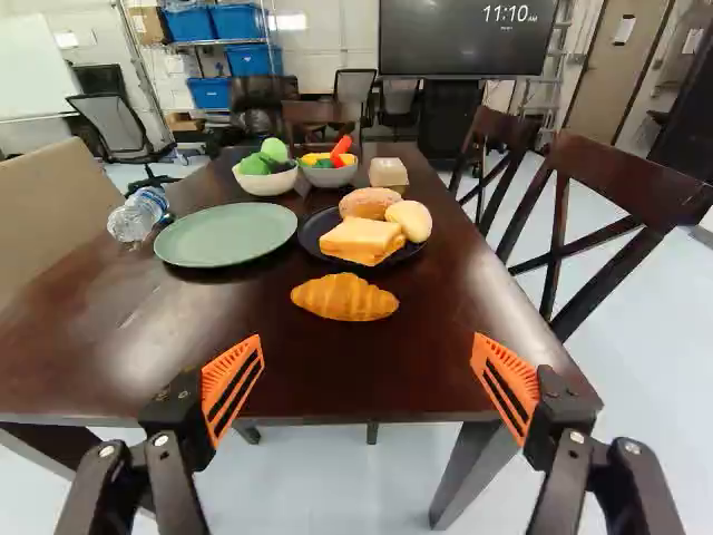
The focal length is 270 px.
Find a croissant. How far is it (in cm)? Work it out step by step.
Location: (342, 295)
Edges: (291, 297), (394, 297)
Span in the image = 394 - 291 = 103 px
Physical span ≈ 13.7 cm
Distance = focal length × physical span / span in the image = 270 × 13.7 / 103 = 35.9 cm
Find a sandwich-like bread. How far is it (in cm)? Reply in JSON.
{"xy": [358, 240], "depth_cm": 41.4}
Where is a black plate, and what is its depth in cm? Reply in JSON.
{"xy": [328, 217], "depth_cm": 57.3}
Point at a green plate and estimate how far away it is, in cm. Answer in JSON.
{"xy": [226, 234], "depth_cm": 51.3}
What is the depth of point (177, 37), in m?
2.476
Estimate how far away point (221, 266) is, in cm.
44.5
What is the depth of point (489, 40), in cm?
270.2
